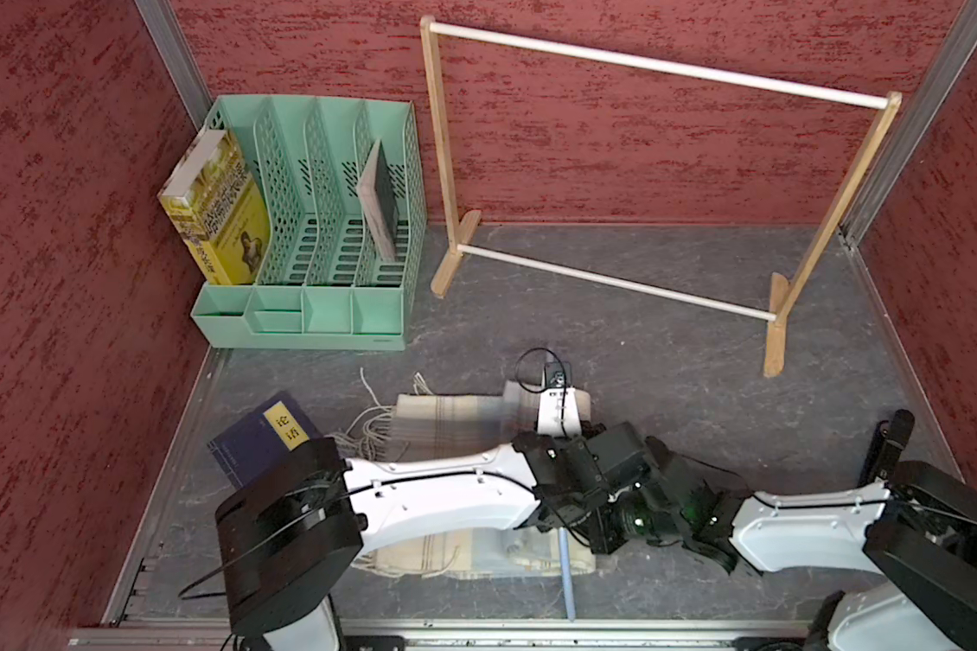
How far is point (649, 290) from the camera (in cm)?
111.7
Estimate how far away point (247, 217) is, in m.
1.063
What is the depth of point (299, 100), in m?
1.056
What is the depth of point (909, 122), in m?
1.052
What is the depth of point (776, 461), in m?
0.936
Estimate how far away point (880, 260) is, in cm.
119.7
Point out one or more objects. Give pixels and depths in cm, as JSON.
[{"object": "wooden clothes rack", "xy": [462, 225], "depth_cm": 122.5}, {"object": "green plastic file organizer", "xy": [314, 290], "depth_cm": 104.6}, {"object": "dark thin book in organizer", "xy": [375, 191], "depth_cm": 103.1}, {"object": "yellow book", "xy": [213, 199], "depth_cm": 95.7}]
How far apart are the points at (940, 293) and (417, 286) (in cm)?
88.4
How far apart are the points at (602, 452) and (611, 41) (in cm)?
64.2
